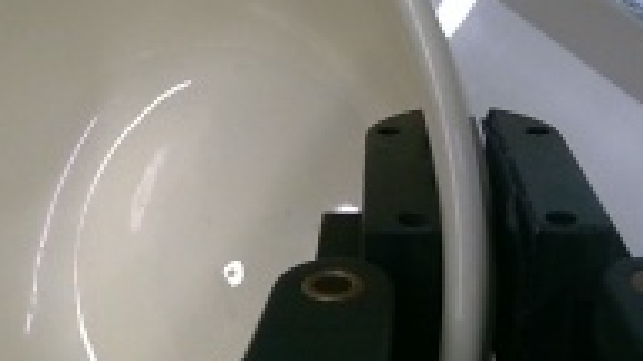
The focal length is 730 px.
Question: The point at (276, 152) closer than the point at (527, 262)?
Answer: no

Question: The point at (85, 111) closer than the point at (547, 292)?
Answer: no

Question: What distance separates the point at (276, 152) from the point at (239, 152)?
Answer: ~0.9 cm

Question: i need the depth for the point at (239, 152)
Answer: ~15.9 cm

